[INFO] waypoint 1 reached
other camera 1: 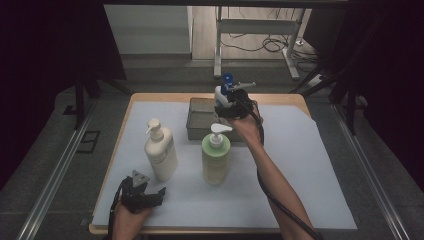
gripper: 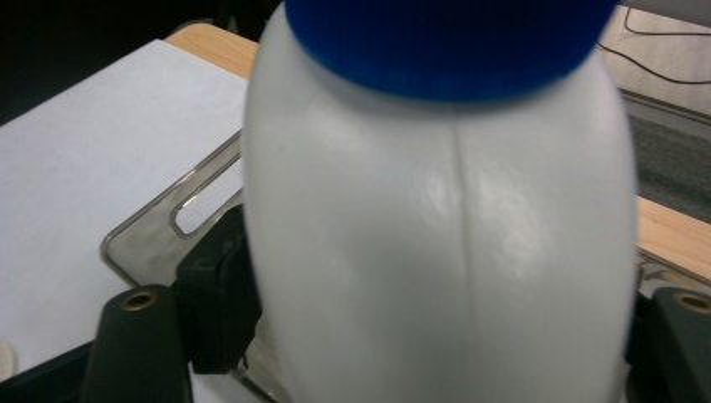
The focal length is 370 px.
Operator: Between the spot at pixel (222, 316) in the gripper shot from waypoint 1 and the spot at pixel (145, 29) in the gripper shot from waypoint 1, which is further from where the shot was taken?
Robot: The spot at pixel (145, 29) in the gripper shot from waypoint 1.
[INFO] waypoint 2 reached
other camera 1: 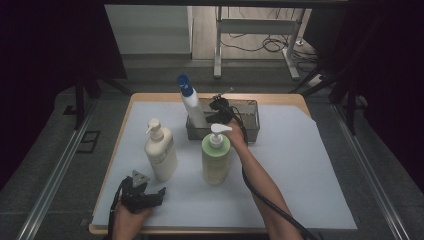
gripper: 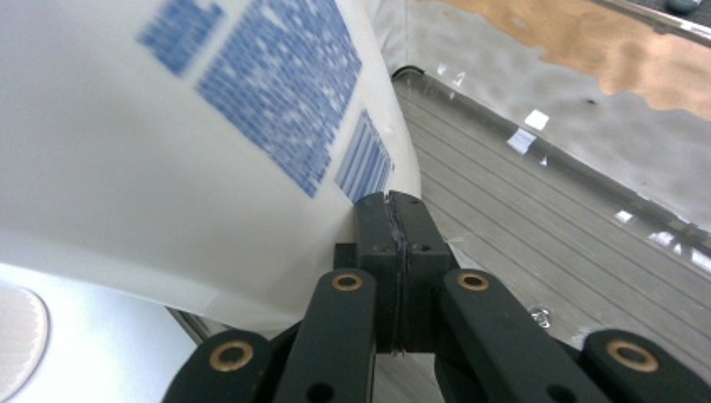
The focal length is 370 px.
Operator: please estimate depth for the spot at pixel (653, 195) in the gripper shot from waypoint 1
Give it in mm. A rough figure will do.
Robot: It's 1072 mm away.
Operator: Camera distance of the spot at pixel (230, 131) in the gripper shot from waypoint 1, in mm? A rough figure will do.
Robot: That's 330 mm.
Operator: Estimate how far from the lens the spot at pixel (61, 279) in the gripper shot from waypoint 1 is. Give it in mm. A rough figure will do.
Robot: About 247 mm from the camera.
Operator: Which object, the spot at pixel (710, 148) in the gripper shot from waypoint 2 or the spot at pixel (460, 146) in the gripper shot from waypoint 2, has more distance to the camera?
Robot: Looks like the spot at pixel (460, 146) in the gripper shot from waypoint 2.
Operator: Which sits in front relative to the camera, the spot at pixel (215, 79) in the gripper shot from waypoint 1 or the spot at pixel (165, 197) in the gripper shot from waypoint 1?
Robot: The spot at pixel (165, 197) in the gripper shot from waypoint 1 is nearer.
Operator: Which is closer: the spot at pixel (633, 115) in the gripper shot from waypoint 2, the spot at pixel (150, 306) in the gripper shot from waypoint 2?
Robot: The spot at pixel (633, 115) in the gripper shot from waypoint 2 is closest.
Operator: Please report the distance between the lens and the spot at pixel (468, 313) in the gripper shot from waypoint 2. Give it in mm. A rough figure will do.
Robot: Around 62 mm.
